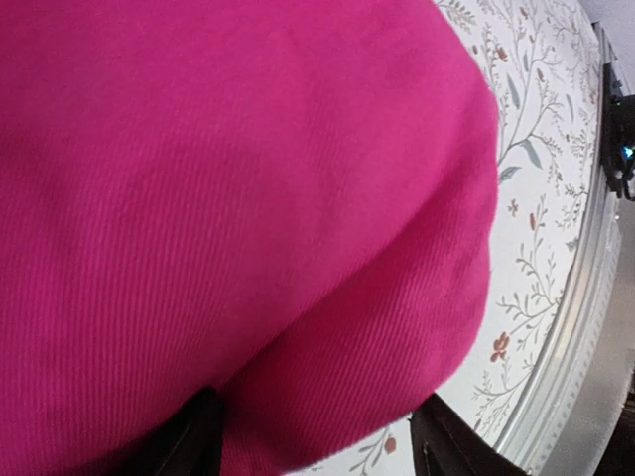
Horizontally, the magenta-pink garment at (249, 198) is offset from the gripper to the left.
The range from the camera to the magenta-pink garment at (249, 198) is 8.8 cm.
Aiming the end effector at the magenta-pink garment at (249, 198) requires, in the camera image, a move up.
